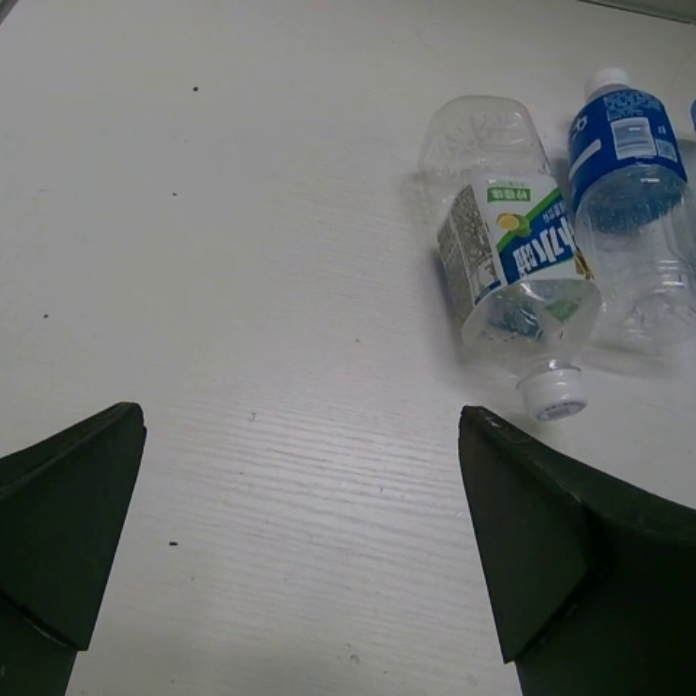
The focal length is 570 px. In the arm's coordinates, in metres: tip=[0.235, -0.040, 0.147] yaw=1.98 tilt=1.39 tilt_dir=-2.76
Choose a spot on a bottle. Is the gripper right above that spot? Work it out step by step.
Bottle: pixel (524, 296)
Where the gripper would land: (269, 529)
Offset right in the image ≈ 0.118 m
Offset up in the image ≈ 0.103 m
Image right, in the arm's axes = (cos(yaw), sin(yaw)) = (cos(1.98), sin(1.98)) = (-0.398, 0.917)
Image up, in the arm's axes = (-sin(yaw), cos(yaw)) = (-0.917, -0.398)
Move = offset right × image right + offset up × image up = 0.118 × (-0.398, 0.917) + 0.103 × (-0.917, -0.398) = (-0.141, 0.067) m
Target = tip + move = (0.235, -0.040) + (-0.141, 0.067) = (0.094, 0.027) m
Distance to move = √((-0.141)² + 0.067²) = 0.156 m
Lined up (within 0.02 m)? 0.156 ≥ 0.02, so no
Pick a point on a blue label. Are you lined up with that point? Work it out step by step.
Blue label: pixel (624, 129)
Where the gripper would land: (269, 529)
Offset right in the image ≈ 0.202 m
Offset up in the image ≈ 0.230 m
Image right, in the arm's axes = (cos(yaw), sin(yaw)) = (cos(1.98), sin(1.98)) = (-0.398, 0.917)
Image up, in the arm's axes = (-sin(yaw), cos(yaw)) = (-0.917, -0.398)
Move = offset right × image right + offset up × image up = 0.202 × (-0.398, 0.917) + 0.230 × (-0.917, -0.398) = (-0.291, 0.094) m
Target = tip + move = (0.235, -0.040) + (-0.291, 0.094) = (-0.056, 0.054) m
Distance to move = √((-0.291)² + 0.094²) = 0.306 m
Lined up (within 0.02 m)? 0.306 ≥ 0.02, so no
